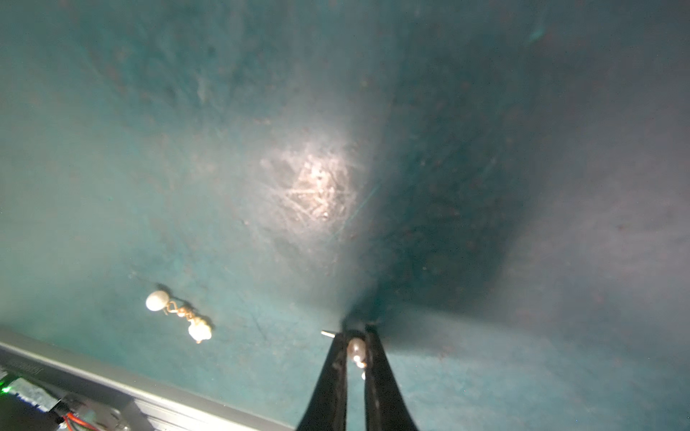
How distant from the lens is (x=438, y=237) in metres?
0.069

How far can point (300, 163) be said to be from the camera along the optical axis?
68 mm

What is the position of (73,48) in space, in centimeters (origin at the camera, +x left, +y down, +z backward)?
(7.6, -4.2, -6.6)

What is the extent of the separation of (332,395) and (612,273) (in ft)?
0.270

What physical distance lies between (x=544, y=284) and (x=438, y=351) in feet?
0.141

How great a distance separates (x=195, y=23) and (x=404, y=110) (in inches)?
2.08

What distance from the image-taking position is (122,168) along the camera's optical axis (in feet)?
0.272

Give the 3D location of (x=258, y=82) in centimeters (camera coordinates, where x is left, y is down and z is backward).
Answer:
(2.2, -3.0, -6.0)

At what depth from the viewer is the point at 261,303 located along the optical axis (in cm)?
10.1

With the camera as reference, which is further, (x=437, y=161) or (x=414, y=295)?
(x=414, y=295)

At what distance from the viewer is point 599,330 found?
0.236 feet

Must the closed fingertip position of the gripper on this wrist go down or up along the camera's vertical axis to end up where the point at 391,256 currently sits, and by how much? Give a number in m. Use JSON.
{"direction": "up", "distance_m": 0.038}

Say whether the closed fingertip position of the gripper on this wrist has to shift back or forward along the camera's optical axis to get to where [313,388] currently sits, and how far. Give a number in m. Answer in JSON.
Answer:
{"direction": "back", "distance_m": 0.024}

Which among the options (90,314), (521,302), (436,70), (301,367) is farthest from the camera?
(90,314)

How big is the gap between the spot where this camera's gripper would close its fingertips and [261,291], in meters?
0.041

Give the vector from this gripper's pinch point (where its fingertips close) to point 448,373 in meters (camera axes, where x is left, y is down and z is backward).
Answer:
(-0.039, 0.009, -0.001)

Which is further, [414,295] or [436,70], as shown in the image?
[414,295]

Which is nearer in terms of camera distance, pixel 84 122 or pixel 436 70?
pixel 436 70

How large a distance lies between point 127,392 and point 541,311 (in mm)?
270

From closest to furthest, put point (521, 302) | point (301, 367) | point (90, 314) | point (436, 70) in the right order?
point (436, 70), point (521, 302), point (301, 367), point (90, 314)

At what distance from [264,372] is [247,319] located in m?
0.040

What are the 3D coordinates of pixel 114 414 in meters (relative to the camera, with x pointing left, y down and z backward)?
(0.176, 0.142, -0.182)

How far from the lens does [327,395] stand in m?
0.071

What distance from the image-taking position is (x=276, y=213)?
0.077 m

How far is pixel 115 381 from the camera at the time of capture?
0.178m

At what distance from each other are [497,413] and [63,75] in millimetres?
189

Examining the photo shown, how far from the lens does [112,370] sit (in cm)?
17.6
